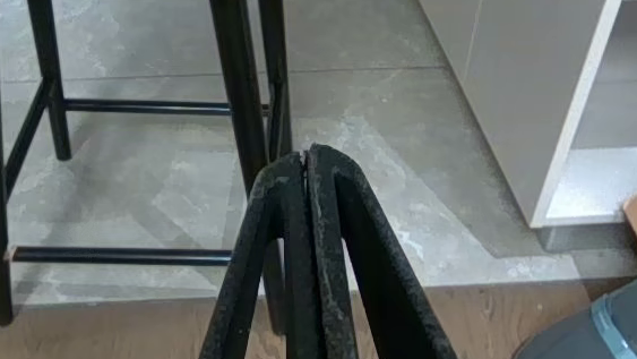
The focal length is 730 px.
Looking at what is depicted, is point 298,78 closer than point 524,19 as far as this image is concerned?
No

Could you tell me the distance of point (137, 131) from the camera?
4.337 ft

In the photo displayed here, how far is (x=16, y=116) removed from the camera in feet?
4.403

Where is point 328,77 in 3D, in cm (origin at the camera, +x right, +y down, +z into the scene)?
(1.5, -20.7, 149.8)

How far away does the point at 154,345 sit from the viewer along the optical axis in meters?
0.964

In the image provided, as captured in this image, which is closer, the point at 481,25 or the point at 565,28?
the point at 565,28

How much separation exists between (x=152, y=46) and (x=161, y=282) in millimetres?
681

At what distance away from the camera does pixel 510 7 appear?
107.8 cm

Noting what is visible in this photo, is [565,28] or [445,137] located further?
[445,137]

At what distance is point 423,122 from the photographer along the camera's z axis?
54.69 inches

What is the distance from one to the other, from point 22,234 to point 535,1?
0.824 metres

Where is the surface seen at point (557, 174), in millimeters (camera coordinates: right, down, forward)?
(304, -5, 975)

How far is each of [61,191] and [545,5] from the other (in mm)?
790

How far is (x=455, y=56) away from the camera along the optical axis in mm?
1331

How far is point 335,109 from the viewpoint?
1.413m

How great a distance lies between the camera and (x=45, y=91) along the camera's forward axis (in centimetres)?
110.2

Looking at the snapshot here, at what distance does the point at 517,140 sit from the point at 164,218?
1.805 ft

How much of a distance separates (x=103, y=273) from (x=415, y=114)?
666 millimetres

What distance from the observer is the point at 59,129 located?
1194 millimetres

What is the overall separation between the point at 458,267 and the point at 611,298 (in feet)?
0.781

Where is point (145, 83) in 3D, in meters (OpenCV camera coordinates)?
(-0.353, -0.194, 1.448)
